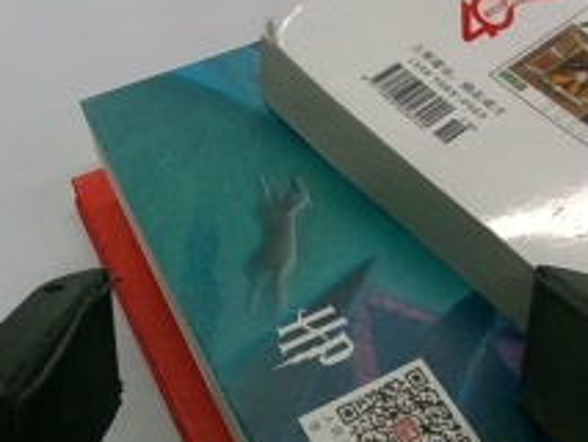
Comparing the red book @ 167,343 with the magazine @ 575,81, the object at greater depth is the red book.
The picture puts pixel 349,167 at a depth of 13 cm.
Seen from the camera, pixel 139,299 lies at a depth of 16 cm.
